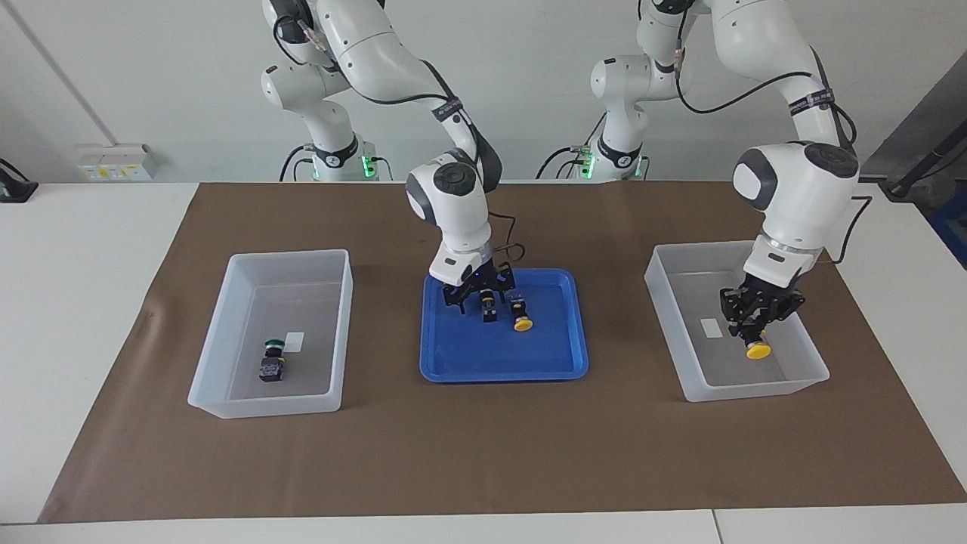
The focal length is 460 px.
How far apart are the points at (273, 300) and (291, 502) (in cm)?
42.4
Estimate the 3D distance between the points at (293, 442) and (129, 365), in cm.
38.6
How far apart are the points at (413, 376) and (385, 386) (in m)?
0.057
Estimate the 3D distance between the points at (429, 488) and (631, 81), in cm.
99.3
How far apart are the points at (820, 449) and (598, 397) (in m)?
0.412
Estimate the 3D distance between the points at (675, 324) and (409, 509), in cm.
60.1
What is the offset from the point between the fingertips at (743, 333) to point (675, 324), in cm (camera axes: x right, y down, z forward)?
-9.9, -1.0, 6.0
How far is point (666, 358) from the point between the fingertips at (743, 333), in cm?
15.6
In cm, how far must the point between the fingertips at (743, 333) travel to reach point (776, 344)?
18.4
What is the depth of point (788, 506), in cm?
80.3
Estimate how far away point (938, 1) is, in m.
1.535
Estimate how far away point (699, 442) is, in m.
0.859
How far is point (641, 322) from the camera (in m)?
1.005
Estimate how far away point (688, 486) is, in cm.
81.2
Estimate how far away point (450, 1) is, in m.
1.465
